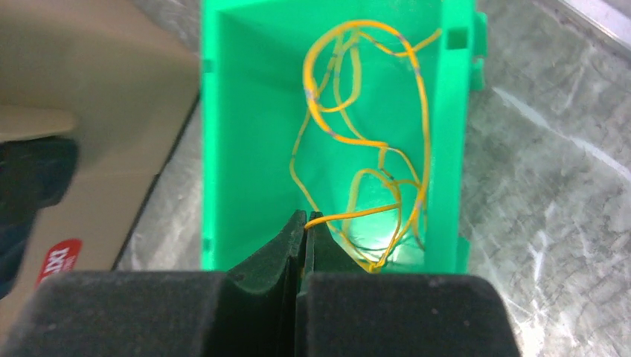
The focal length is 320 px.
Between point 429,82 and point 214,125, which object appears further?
point 429,82

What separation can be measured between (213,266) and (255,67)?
0.106 m

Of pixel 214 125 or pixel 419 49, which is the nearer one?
pixel 214 125

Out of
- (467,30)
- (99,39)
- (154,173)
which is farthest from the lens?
(154,173)

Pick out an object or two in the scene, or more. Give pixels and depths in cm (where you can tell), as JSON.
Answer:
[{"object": "green bin", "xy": [245, 111], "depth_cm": 17.0}, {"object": "yellow wire", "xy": [349, 137]}]

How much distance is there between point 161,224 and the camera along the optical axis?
30.3 cm

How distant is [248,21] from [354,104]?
78mm

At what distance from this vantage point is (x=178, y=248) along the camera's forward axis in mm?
294

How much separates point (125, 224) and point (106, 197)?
54mm

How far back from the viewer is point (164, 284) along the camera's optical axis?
3.2 centimetres

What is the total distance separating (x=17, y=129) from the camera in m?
0.152

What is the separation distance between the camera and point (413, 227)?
190 millimetres

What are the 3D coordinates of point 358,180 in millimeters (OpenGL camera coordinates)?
(23, -2, -205)

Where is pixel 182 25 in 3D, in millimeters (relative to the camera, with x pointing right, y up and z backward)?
(-117, 128, -270)

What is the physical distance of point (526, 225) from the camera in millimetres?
167

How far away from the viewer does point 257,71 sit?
0.571 feet

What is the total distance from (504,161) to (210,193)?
6.04 inches

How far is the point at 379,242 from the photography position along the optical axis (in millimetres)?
202
